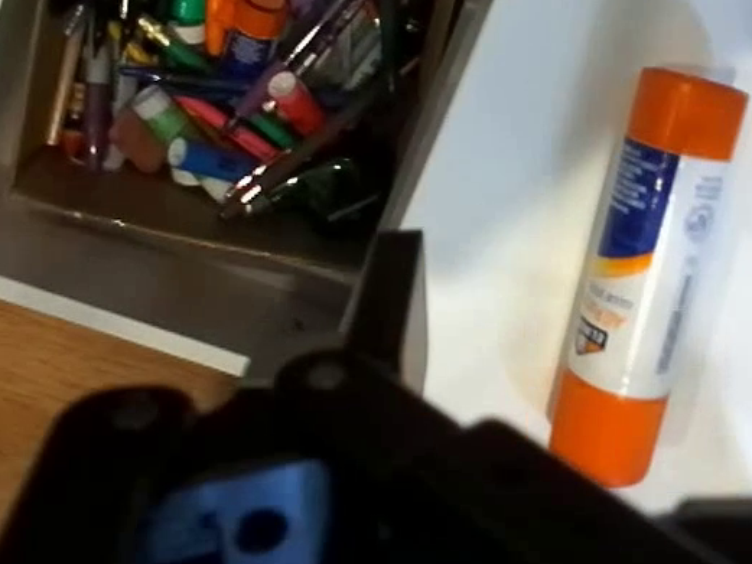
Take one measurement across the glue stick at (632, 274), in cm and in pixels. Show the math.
Real span: about 2.7 cm
Opposite edges: (588, 262), (692, 292)
Apparent span = sqrt((692 - 588)^2 + (292 - 262)^2) = 108 px
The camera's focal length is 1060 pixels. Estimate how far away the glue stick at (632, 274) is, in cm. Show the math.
Depth = focal length * real span / apparent span = 1060 * 2.7 / 108 = 26.5 cm
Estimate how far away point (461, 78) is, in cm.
28.4
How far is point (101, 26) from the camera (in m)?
0.58
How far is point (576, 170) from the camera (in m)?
0.29
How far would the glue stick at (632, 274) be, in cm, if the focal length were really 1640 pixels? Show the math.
Depth = focal length * real span / apparent span = 1640 * 2.7 / 108 = 41.0 cm
